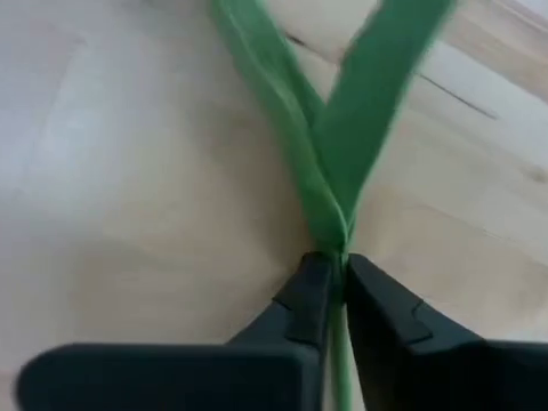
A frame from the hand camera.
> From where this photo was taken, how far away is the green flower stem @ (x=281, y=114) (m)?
0.09 metres.
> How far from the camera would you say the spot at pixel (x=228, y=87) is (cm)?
9 centimetres.
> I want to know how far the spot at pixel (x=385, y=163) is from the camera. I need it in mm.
96 millimetres.
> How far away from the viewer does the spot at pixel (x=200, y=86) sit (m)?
0.09 metres.
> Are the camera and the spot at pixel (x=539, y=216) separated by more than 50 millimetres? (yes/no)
Yes.
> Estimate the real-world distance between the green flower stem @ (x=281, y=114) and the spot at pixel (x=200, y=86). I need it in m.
0.02 metres.
